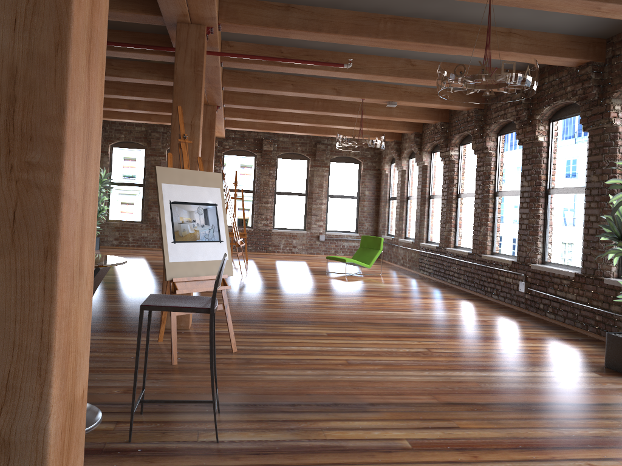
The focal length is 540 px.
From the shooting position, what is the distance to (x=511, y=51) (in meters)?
5.93

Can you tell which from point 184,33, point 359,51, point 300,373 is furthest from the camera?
point 359,51

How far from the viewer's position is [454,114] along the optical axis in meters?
10.2

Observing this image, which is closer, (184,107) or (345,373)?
(345,373)

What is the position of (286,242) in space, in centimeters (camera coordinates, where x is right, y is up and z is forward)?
(-68, -95, 1485)

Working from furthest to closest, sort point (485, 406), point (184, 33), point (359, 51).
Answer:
1. point (359, 51)
2. point (184, 33)
3. point (485, 406)

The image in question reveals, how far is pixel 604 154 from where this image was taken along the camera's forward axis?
6.12 meters

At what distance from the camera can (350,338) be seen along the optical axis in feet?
17.8

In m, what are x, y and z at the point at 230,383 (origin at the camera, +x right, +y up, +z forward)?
(-0.58, -1.25, 3.85)

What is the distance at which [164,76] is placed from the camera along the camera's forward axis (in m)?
8.22

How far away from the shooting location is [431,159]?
11.8 metres

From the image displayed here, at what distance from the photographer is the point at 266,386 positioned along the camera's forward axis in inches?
150

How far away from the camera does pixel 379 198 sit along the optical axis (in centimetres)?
1522

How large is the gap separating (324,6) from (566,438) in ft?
14.6

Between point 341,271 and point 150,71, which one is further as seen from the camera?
point 341,271

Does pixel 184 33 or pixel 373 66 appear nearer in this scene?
pixel 184 33

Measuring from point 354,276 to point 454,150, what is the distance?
10.2ft

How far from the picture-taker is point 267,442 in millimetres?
2901

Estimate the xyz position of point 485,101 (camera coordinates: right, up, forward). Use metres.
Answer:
(1.57, 0.97, 4.85)

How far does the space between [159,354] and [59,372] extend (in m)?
3.57

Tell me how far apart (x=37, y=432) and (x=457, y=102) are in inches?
342

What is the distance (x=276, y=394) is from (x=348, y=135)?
5.42m

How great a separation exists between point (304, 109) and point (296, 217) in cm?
546
